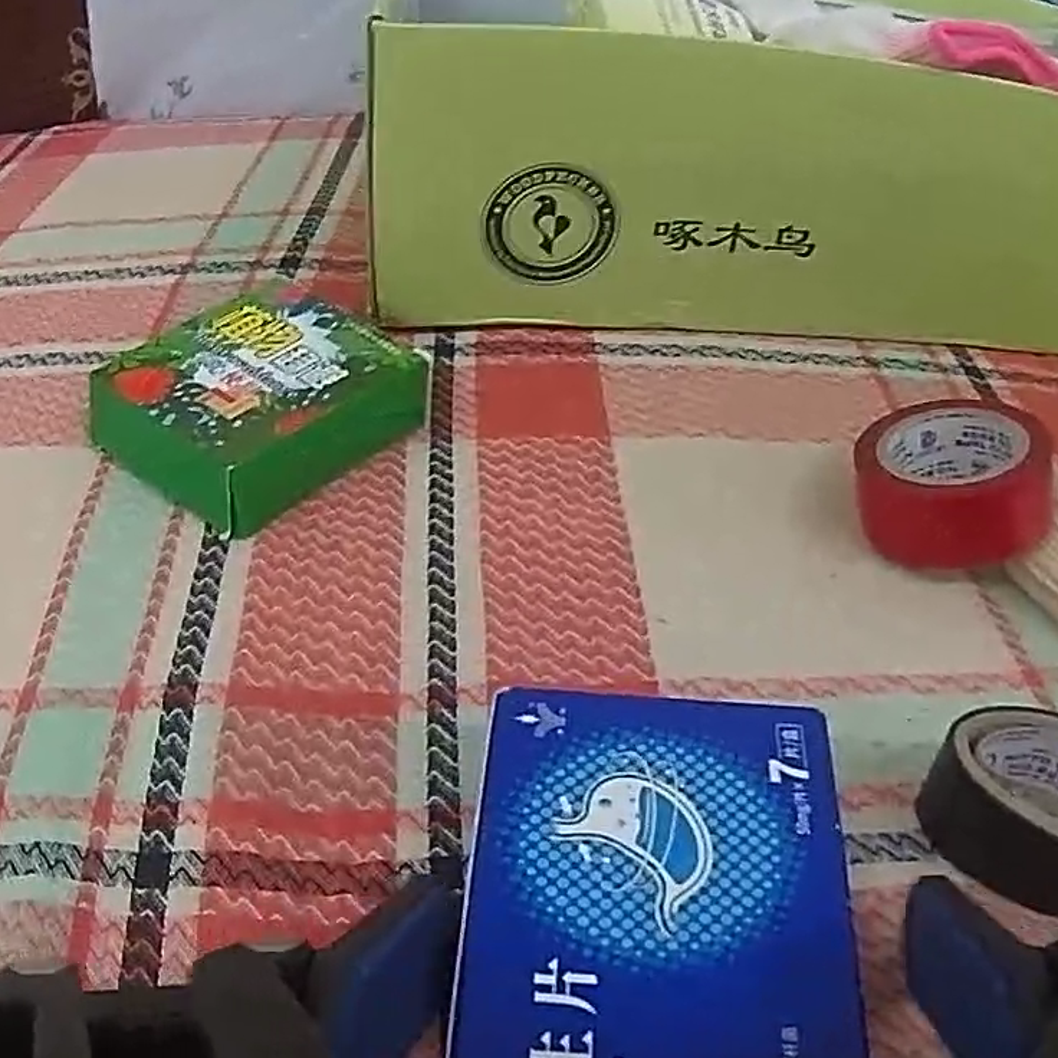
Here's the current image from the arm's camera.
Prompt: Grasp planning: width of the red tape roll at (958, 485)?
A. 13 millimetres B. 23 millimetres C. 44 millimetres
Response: C

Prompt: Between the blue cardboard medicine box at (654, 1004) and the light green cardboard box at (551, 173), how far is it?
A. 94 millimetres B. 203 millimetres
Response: B

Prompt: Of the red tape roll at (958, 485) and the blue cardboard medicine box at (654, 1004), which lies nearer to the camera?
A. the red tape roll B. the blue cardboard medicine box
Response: B

